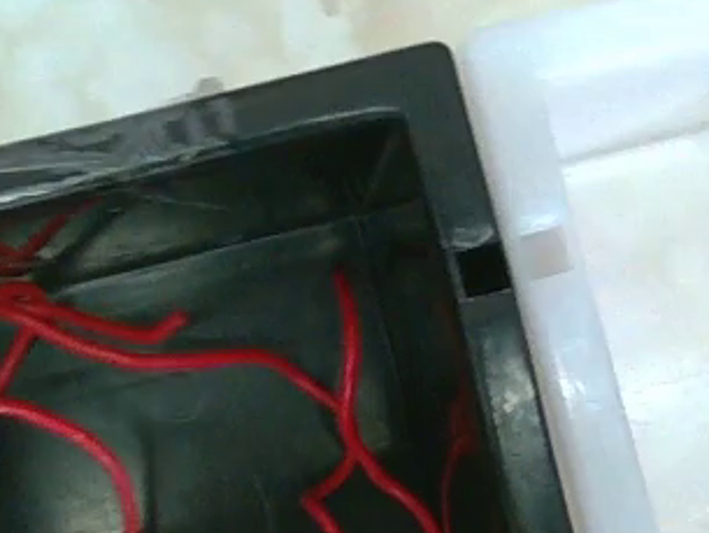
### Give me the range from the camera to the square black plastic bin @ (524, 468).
13.1 cm.

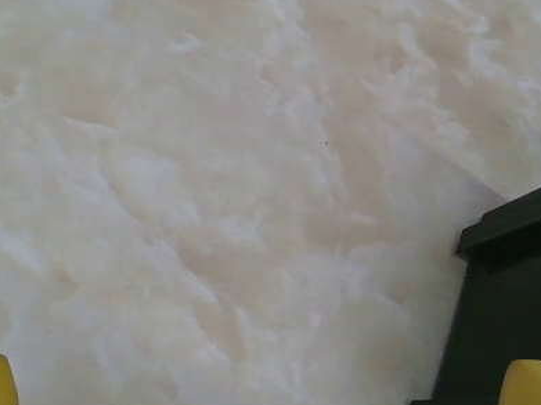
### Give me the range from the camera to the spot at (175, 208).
22.7 cm.

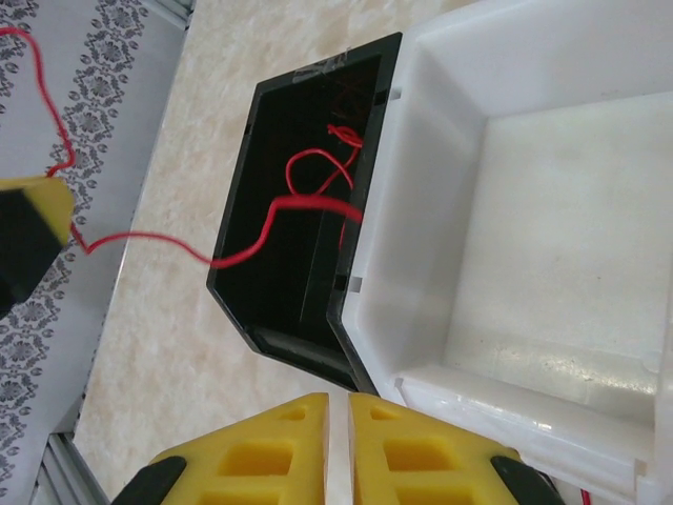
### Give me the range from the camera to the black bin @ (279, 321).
29.3 cm.

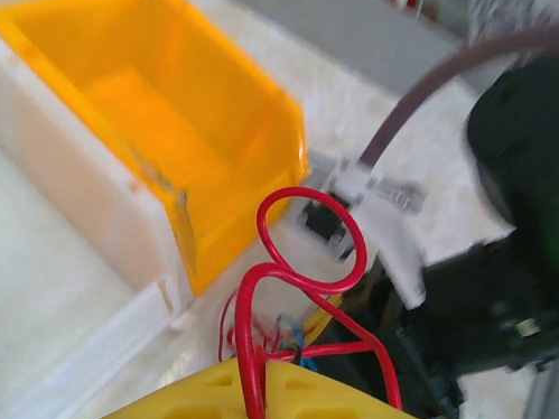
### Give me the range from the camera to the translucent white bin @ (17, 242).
24.1 cm.

